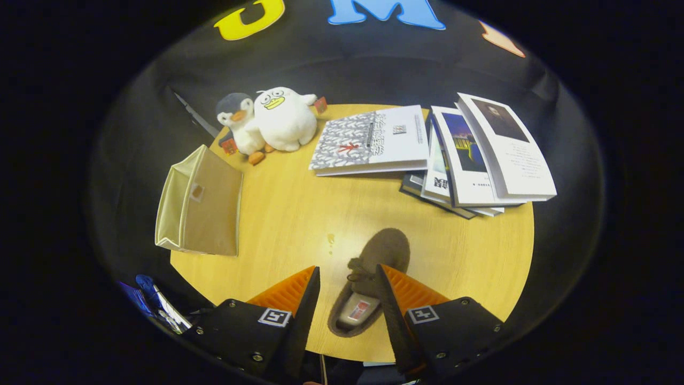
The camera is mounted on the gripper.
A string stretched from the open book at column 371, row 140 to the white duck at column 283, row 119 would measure 203 millimetres.
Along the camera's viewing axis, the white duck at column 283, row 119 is 333 millimetres out.
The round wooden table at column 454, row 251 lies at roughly 263 millimetres from the camera.
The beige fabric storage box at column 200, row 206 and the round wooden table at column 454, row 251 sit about 503 millimetres from each other.
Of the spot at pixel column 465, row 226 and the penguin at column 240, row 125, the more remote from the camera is the penguin at column 240, row 125.
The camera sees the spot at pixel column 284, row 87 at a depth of 325 millimetres.
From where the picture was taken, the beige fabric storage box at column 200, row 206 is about 266 millimetres away.
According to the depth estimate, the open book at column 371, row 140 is 313 millimetres from the camera.
